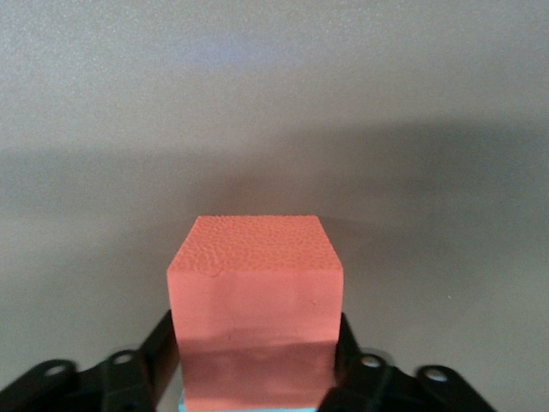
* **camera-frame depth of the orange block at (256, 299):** 0.11 m
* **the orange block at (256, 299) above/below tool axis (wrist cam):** up by 0.04 m
